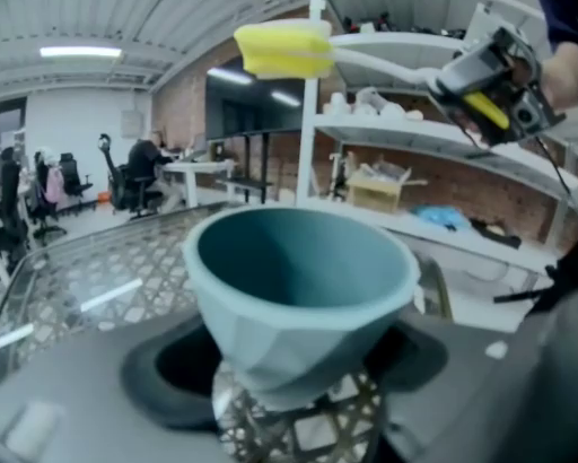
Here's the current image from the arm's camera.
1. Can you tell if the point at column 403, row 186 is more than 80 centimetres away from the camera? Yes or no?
yes
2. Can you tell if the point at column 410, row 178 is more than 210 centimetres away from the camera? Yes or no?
no
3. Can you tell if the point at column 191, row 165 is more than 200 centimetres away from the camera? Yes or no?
no
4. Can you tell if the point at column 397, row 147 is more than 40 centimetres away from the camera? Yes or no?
yes
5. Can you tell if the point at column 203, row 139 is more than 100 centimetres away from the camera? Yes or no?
yes
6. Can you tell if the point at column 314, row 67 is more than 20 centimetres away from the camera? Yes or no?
no
